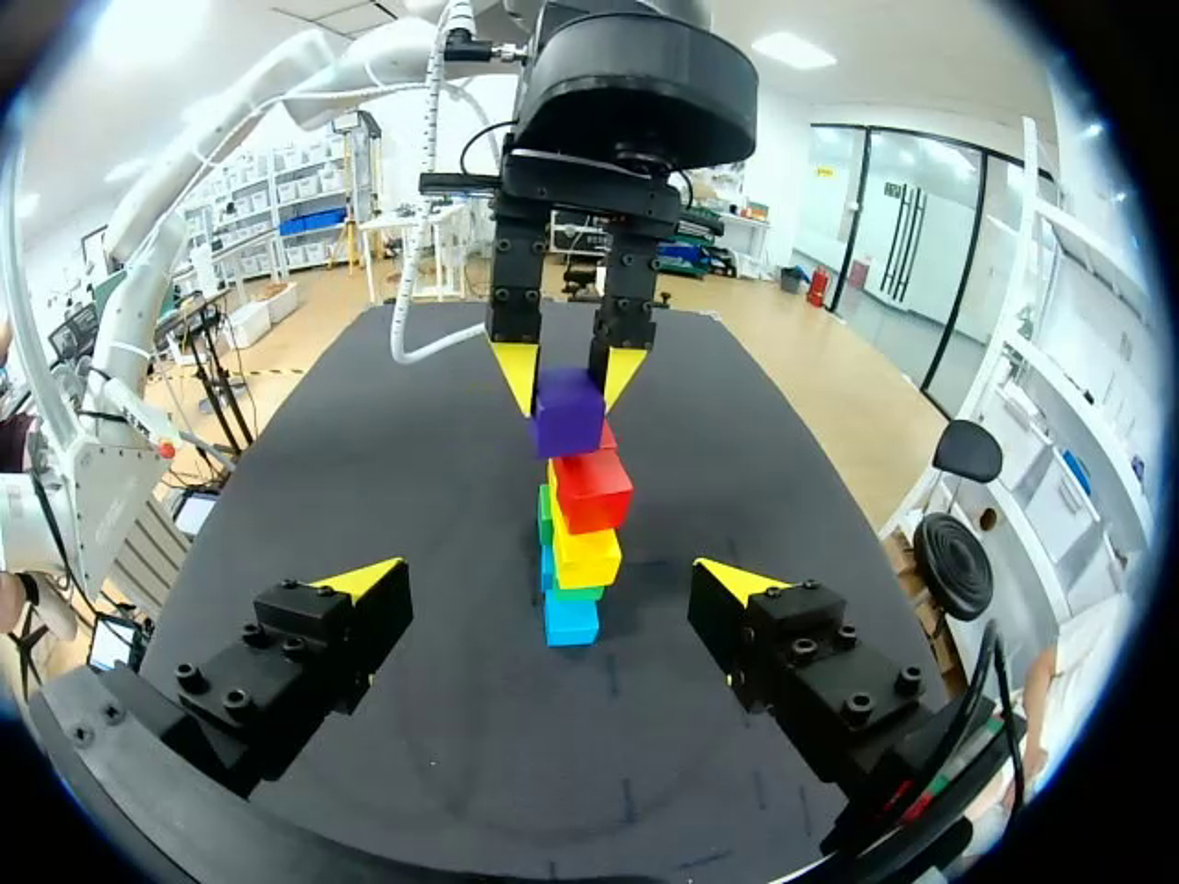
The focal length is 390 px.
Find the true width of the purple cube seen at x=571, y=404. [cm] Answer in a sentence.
The real-world width of the purple cube seen at x=571, y=404 is close to 3.3 cm.

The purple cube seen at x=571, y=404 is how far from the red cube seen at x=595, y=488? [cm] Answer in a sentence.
The distance from the red cube seen at x=595, y=488 to the purple cube seen at x=571, y=404 is 4.3 cm.

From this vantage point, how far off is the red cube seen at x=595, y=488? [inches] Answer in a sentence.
The range from the camera to the red cube seen at x=595, y=488 is 7.4 in.

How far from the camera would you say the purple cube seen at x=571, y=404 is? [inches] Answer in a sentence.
The depth of the purple cube seen at x=571, y=404 is 6.9 in.

